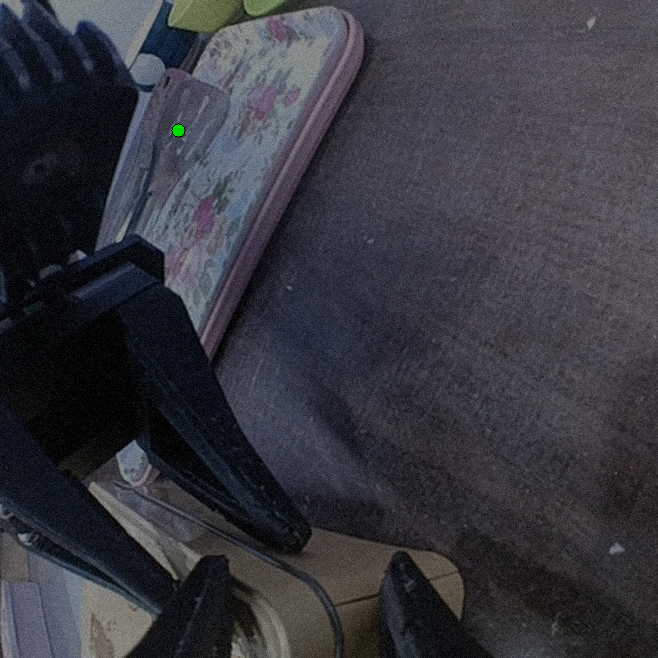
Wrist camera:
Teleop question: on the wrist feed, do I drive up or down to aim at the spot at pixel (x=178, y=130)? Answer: up
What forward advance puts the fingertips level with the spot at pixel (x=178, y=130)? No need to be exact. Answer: around 26 cm
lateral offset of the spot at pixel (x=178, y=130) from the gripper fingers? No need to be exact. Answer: 9 cm left
